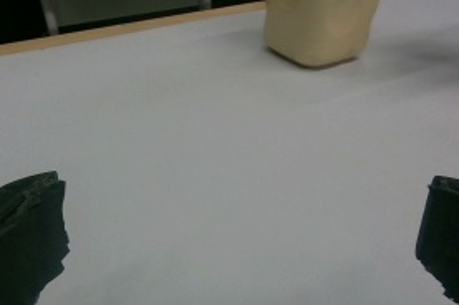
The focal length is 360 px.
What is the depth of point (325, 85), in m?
0.32
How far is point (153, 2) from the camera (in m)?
1.72
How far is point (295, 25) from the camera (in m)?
0.32
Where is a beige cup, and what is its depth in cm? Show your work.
Pixel: (320, 5)
Endpoints: (265, 20), (370, 20)
Span in pixels = 370 − 265 = 105 px
Physical span ≈ 9.4 cm
Distance from the camera = focal length × physical span / span in pixels = 360 × 9.4 / 105 = 32.2 cm
